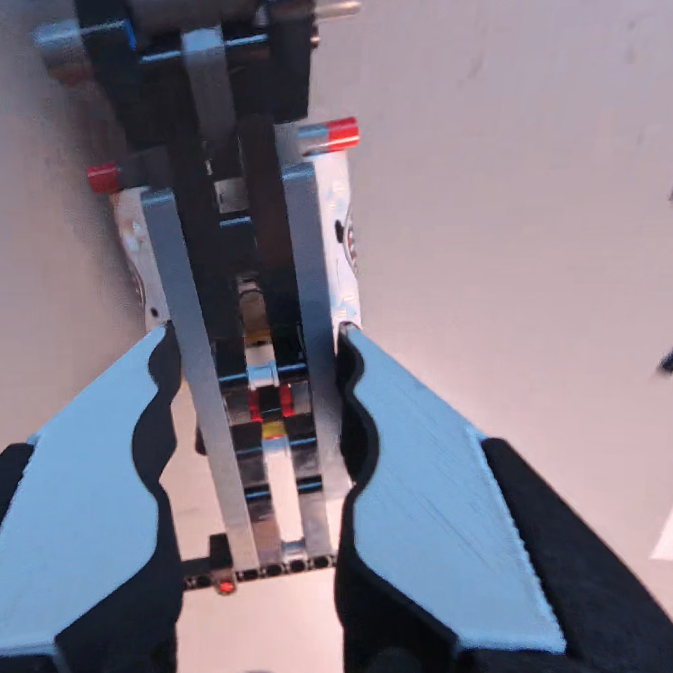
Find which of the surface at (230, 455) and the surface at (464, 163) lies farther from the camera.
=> surface at (464, 163)
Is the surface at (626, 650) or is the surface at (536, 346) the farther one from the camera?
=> surface at (536, 346)
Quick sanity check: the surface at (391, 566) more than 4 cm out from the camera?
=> Yes.
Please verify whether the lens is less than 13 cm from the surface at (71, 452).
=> Yes.
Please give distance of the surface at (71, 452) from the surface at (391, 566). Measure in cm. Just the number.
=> 5.6
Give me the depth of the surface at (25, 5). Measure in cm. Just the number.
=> 15.5
